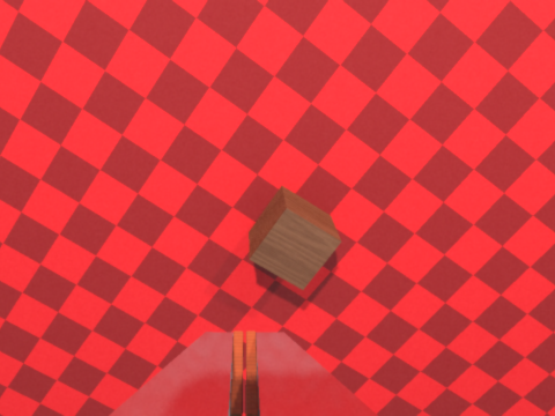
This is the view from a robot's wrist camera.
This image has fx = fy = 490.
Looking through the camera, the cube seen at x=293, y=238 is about 0.318 metres away.
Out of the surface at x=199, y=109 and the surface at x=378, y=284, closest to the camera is the surface at x=199, y=109.
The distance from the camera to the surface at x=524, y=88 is 0.335 metres.
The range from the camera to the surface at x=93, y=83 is 0.315 metres.
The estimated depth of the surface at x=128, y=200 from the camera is 0.347 metres.
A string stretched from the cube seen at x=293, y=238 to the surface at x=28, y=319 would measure 0.225 metres.
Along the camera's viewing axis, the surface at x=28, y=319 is 0.378 metres out.
